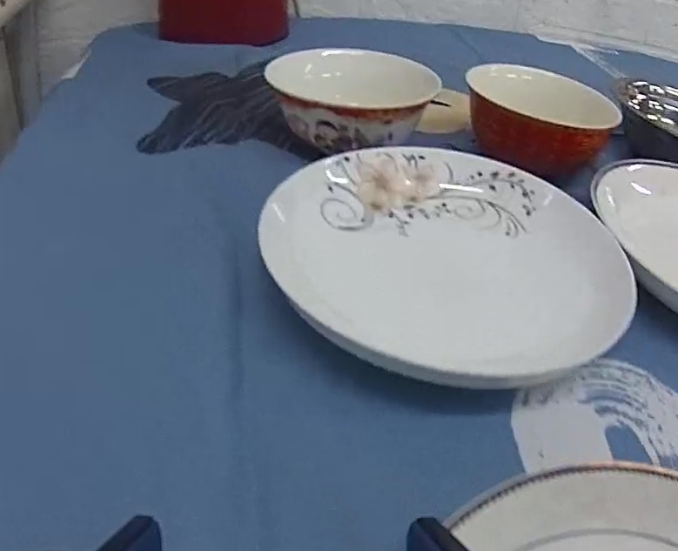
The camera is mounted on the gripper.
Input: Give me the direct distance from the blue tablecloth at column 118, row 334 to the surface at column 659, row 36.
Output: 817 mm
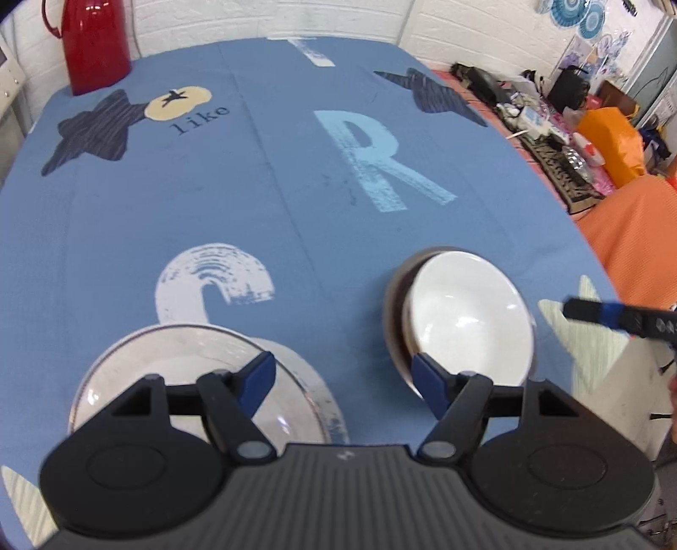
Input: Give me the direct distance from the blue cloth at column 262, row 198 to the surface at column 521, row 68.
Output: 1231 mm
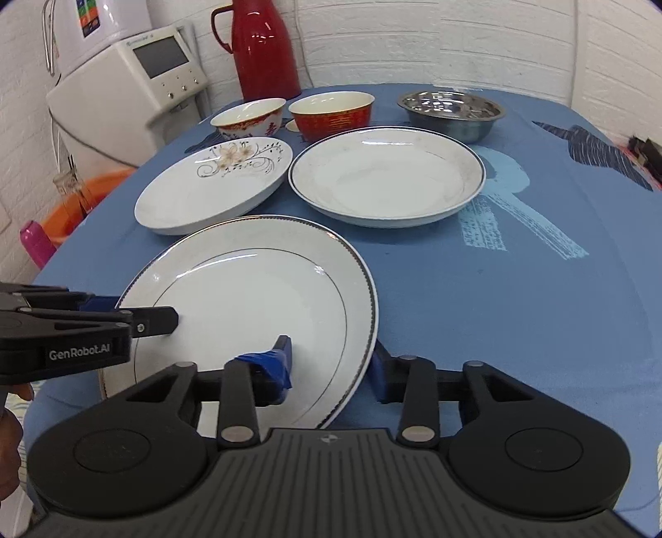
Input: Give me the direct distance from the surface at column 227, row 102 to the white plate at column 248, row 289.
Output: 761 mm
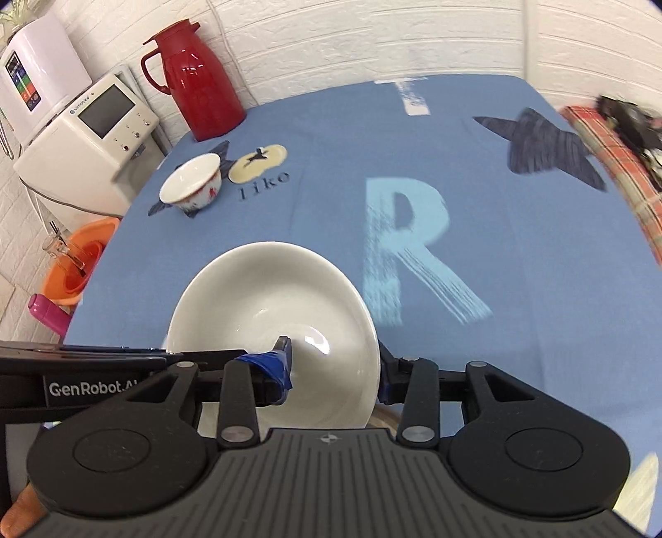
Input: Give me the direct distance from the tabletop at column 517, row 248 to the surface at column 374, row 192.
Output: 183 mm
